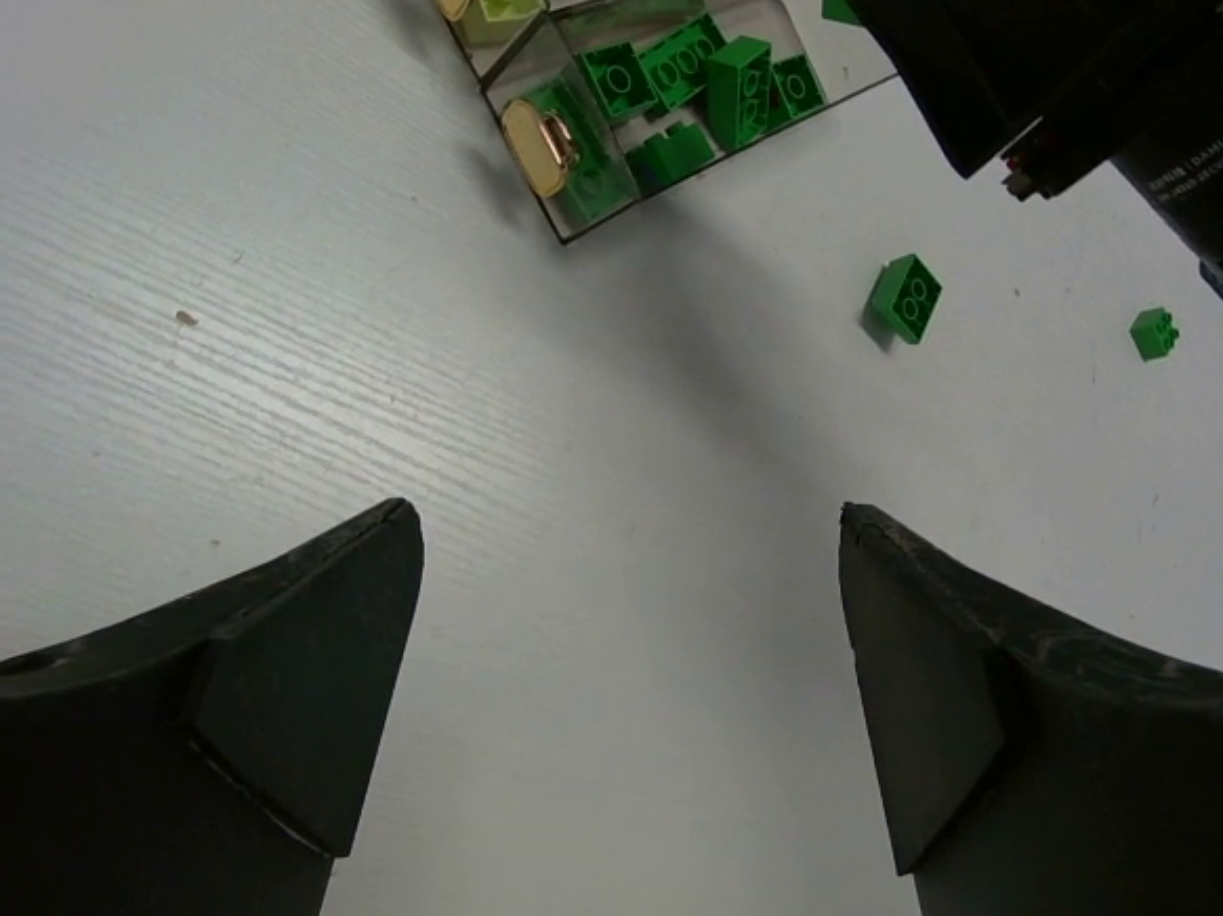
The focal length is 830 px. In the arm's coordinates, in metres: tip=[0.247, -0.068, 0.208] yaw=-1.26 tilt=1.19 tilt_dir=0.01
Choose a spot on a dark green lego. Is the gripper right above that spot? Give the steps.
Dark green lego: pixel (675, 61)
Where the gripper would land: (323, 557)
Offset right in the image ≈ 0.143 m
Offset up in the image ≈ 0.253 m
Image right, in the arm's axes = (cos(yaw), sin(yaw)) = (cos(-1.26), sin(-1.26)) = (0.306, -0.952)
Image up, in the arm's axes = (-sin(yaw), cos(yaw)) = (0.952, 0.306)
Move = offset right × image right + offset up × image up = 0.143 × (0.306, -0.952) + 0.253 × (0.952, 0.306) = (0.285, -0.059) m
Goal = tip + move = (0.247, -0.068) + (0.285, -0.059) = (0.532, -0.127) m
Distance to move = √(0.285² + (-0.059)²) = 0.291 m
Lined up (within 0.02 m)? 0.291 ≥ 0.02, so no
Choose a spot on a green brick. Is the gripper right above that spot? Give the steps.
Green brick: pixel (904, 299)
Where the gripper would land: (323, 557)
Offset right in the image ≈ 0.307 m
Offset up in the image ≈ 0.160 m
Image right, in the arm's axes = (cos(yaw), sin(yaw)) = (cos(-1.26), sin(-1.26)) = (0.306, -0.952)
Image up, in the arm's axes = (-sin(yaw), cos(yaw)) = (0.952, 0.306)
Move = offset right × image right + offset up × image up = 0.307 × (0.306, -0.952) + 0.160 × (0.952, 0.306) = (0.246, -0.243) m
Goal = tip + move = (0.247, -0.068) + (0.246, -0.243) = (0.493, -0.311) m
Distance to move = √(0.246² + (-0.243)²) = 0.346 m
Lined up (within 0.02 m)? 0.346 ≥ 0.02, so no
